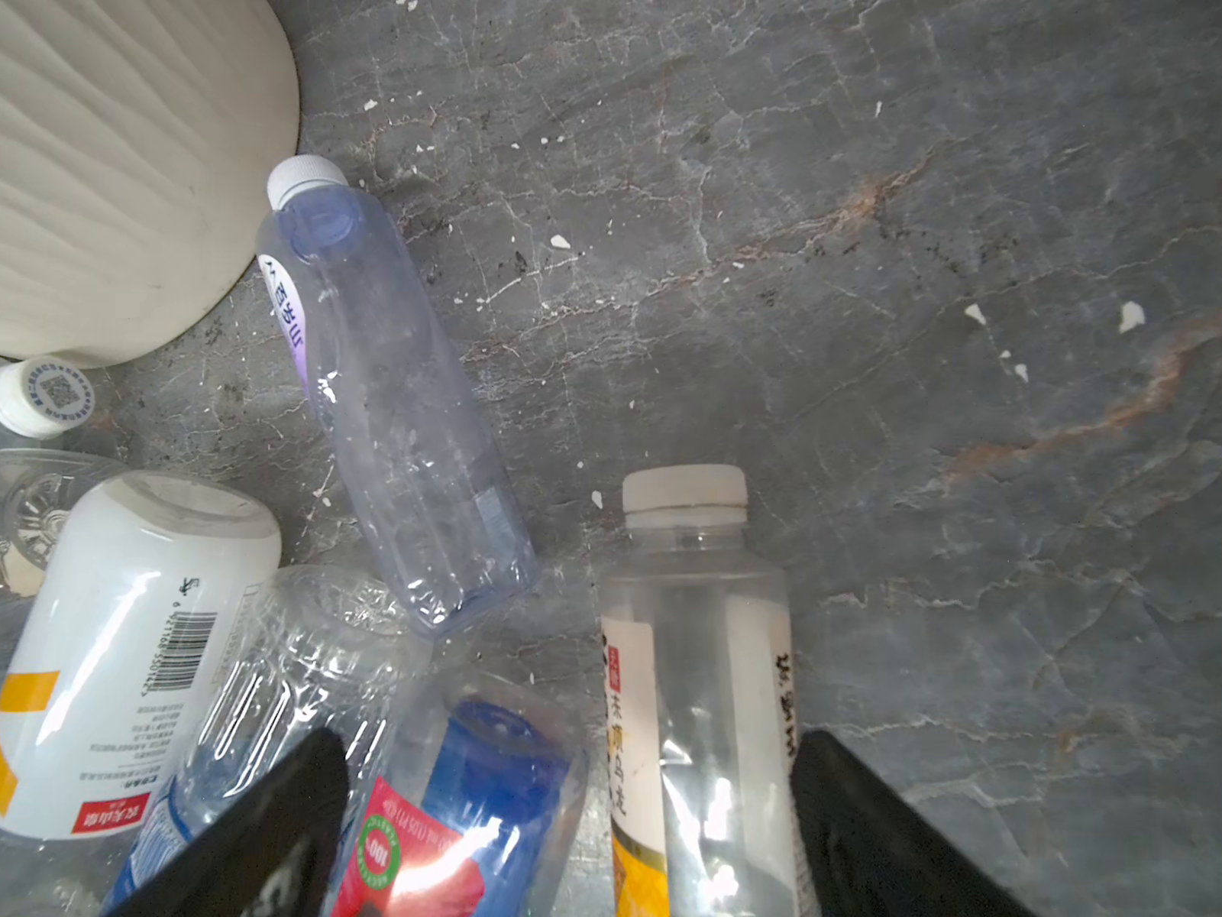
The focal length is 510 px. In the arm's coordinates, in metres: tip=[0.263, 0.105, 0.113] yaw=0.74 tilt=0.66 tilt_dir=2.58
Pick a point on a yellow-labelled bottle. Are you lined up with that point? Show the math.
Yellow-labelled bottle: at (696, 635)
Where the gripper would land if lowered vertically: (607, 673)
Error right in the image ≈ 0.026 m
Error up in the image ≈ 0.013 m
Image right, in the arm's axes = (cos(yaw), sin(yaw)) = (cos(0.74), sin(0.74)) = (0.738, 0.674)
Image up, in the arm's axes = (-sin(yaw), cos(yaw)) = (-0.674, 0.738)
Move = error right · image right + error up · image up = 0.026 · (0.738, 0.674) + 0.013 · (-0.674, 0.738) = (0.010, 0.027) m
New position = tip + move = (0.263, 0.105) + (0.010, 0.027) = (0.273, 0.132) m
Length of the move = √(0.010² + 0.027²) = 0.029 m
Lined up (within 0.02 m)? 0.029 ≥ 0.02, so no
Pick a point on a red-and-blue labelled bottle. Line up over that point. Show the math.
Red-and-blue labelled bottle: at (475, 801)
Where the gripper would land if lowered vertically: (607, 673)
Error right in the image ≈ -0.033 m
Error up in the image ≈ -0.029 m
Image right, in the arm's axes = (cos(yaw), sin(yaw)) = (cos(0.74), sin(0.74)) = (0.738, 0.674)
Image up, in the arm's axes = (-sin(yaw), cos(yaw)) = (-0.674, 0.738)
Move = error right · image right + error up · image up = -0.033 · (0.738, 0.674) + (-0.029) · (-0.674, 0.738) = (-0.005, -0.044) m
New position = tip + move = (0.263, 0.105) + (-0.005, -0.044) = (0.258, 0.061) m
Length of the move = √((-0.005)² + (-0.044)²) = 0.044 m
Lined up to begin with (within 0.02 m)? 0.044 ≥ 0.02, so no
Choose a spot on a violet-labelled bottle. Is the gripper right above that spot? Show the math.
Violet-labelled bottle: at (387, 380)
Where the gripper would land if lowered vertically: (607, 673)
Error right in the image ≈ -0.074 m
Error up in the image ≈ 0.088 m
Image right, in the arm's axes = (cos(yaw), sin(yaw)) = (cos(0.74), sin(0.74)) = (0.738, 0.674)
Image up, in the arm's axes = (-sin(yaw), cos(yaw)) = (-0.674, 0.738)
Move = error right · image right + error up · image up = -0.074 · (0.738, 0.674) + 0.088 · (-0.674, 0.738) = (-0.114, 0.015) m
New position = tip + move = (0.263, 0.105) + (-0.114, 0.015) = (0.149, 0.120) m
Length of the move = √((-0.114)² + 0.015²) = 0.115 m
Lined up (within 0.02 m)? 0.115 ≥ 0.02, so no
